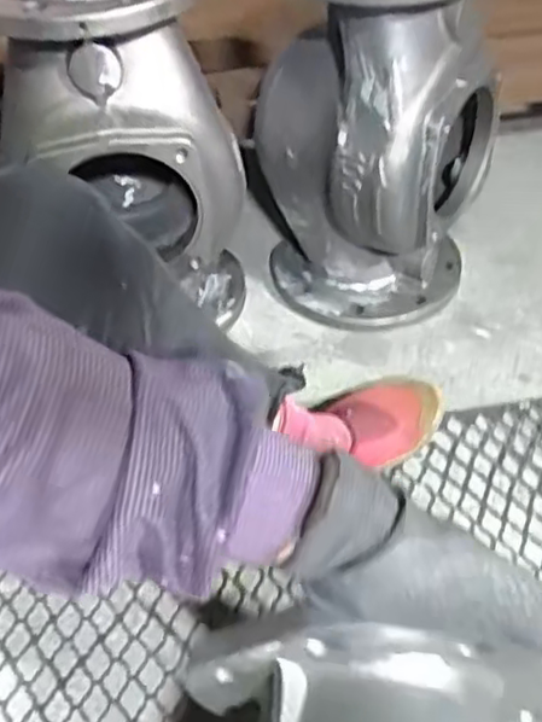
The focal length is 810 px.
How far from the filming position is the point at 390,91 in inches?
26.89

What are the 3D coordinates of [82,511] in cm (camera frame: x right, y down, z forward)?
(-6.9, 5.5, 29.7)

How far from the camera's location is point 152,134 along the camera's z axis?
676mm

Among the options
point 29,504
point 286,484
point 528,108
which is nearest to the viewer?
point 29,504

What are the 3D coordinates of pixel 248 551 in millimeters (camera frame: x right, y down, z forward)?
(-10, 80, 340)

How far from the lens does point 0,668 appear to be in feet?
2.04

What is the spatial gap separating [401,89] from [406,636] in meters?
0.48

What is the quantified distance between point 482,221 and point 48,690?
76.0cm

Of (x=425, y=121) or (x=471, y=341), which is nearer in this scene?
(x=425, y=121)

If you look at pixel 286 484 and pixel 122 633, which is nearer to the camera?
pixel 286 484

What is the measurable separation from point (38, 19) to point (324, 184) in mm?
315

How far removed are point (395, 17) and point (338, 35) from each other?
0.311 ft

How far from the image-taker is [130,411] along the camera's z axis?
0.979ft

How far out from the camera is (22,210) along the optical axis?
387 millimetres

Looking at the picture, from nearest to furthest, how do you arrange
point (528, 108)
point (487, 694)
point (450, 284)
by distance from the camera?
point (487, 694), point (450, 284), point (528, 108)

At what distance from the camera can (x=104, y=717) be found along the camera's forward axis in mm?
591

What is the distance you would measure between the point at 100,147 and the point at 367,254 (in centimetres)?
32.6

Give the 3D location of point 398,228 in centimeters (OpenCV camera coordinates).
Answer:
(12.6, -13.0, 78.8)

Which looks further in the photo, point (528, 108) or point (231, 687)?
point (528, 108)

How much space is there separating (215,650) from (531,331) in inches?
22.75

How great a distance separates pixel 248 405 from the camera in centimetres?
32.5

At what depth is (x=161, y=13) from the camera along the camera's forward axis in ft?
2.03

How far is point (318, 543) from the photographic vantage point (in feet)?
1.09
